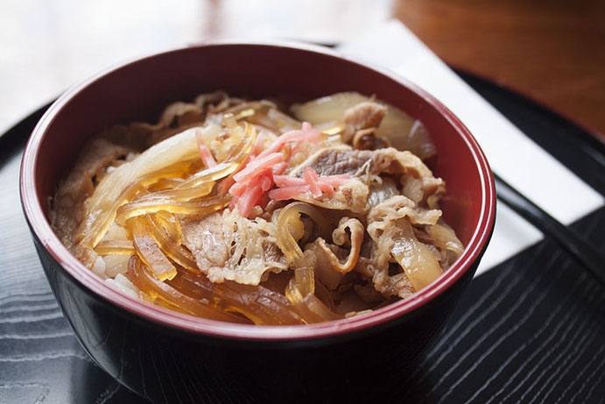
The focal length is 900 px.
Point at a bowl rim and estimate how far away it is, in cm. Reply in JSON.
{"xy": [226, 327], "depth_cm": 24.9}
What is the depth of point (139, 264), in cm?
29.1
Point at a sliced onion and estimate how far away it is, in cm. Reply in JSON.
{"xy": [129, 182], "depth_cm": 31.3}
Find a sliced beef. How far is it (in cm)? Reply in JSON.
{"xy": [80, 192], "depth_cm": 32.0}
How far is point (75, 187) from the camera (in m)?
0.320
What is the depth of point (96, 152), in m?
0.340
